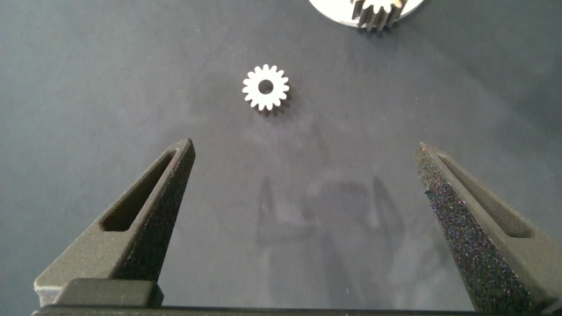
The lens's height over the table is 27.4 centimeters.
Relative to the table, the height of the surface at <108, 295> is 21.7 centimeters.
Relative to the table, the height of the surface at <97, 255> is 20.8 centimeters.
